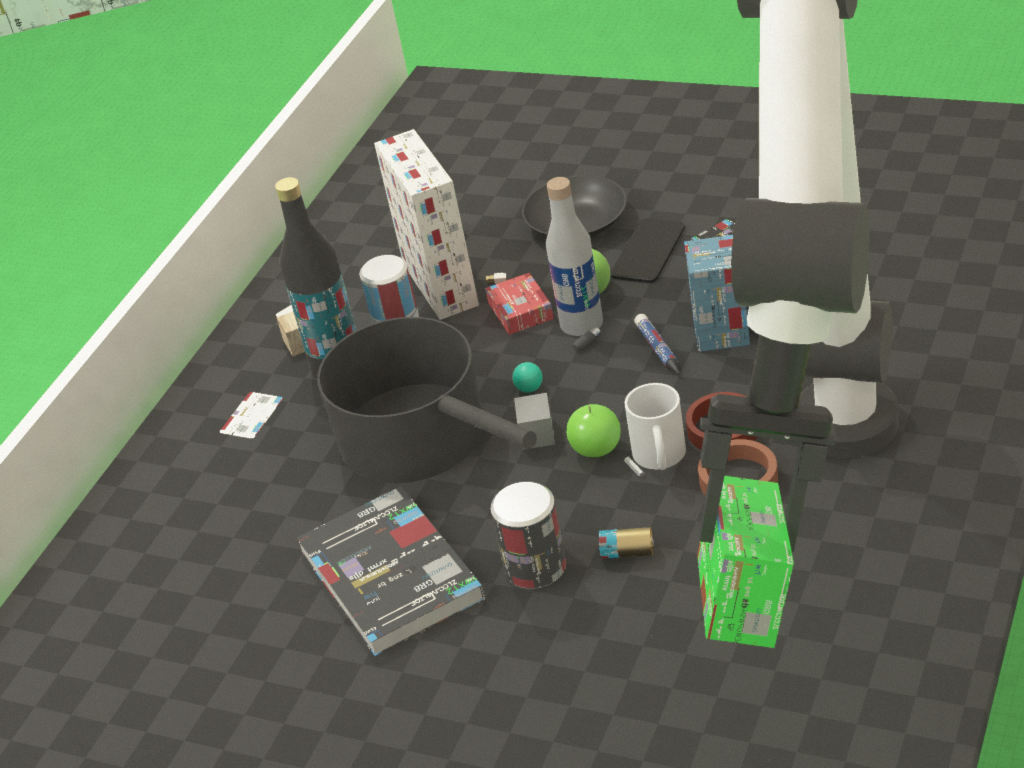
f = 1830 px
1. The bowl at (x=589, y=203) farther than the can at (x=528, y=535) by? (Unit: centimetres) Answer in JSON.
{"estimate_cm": 65}
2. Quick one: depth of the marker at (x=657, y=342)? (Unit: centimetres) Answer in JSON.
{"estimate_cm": 244}
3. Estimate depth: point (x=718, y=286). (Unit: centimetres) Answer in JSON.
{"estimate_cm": 237}
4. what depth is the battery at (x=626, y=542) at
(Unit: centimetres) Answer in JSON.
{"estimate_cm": 215}
